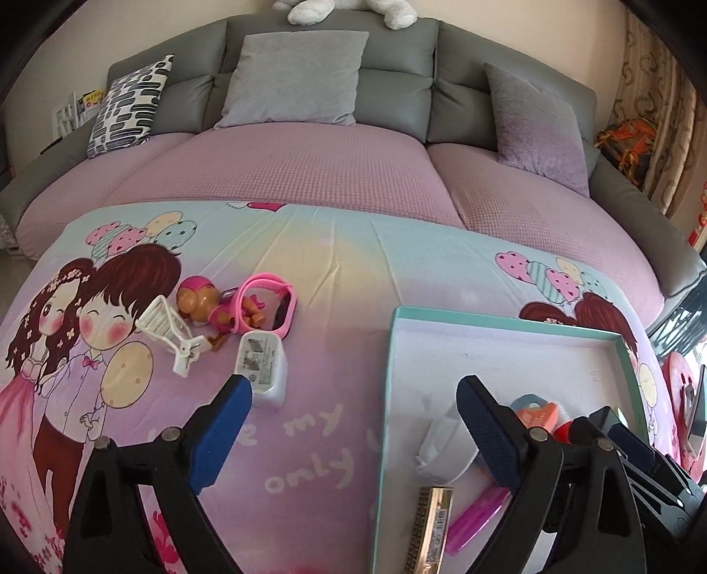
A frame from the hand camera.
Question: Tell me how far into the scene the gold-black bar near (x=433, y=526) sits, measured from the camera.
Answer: 11.2cm.

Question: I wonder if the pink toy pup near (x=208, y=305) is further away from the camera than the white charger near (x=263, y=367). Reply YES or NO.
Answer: YES.

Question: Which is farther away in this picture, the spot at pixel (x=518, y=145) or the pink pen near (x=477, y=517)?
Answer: The spot at pixel (x=518, y=145).

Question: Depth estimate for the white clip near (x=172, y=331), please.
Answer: 15.2cm.

